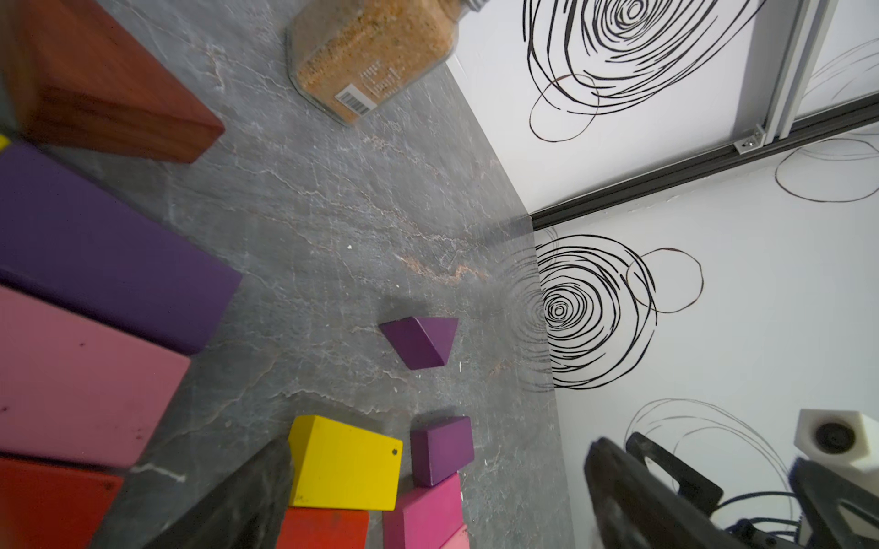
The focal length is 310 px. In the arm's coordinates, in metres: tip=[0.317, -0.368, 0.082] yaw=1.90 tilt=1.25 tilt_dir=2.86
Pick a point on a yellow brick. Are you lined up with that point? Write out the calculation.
Yellow brick: at (344, 464)
Going straight down, the gripper lands at: (307, 446)
Error right in the image ≈ 0.021 m
Error up in the image ≈ -0.007 m
Image right, in the arm's axes = (cos(yaw), sin(yaw)) = (cos(1.90), sin(1.90)) = (-0.323, 0.946)
Image up, in the arm's axes = (-sin(yaw), cos(yaw)) = (-0.946, -0.323)
Move = error right × image right + error up × image up = 0.021 × (-0.323, 0.946) + (-0.007) × (-0.946, -0.323) = (0.000, 0.022) m
Goal = tip + move = (0.317, -0.368) + (0.000, 0.022) = (0.317, -0.346) m
Length of the move = √(0.000² + 0.022²) = 0.022 m
Lined up (within 0.02 m)? 0.022 ≥ 0.02, so no
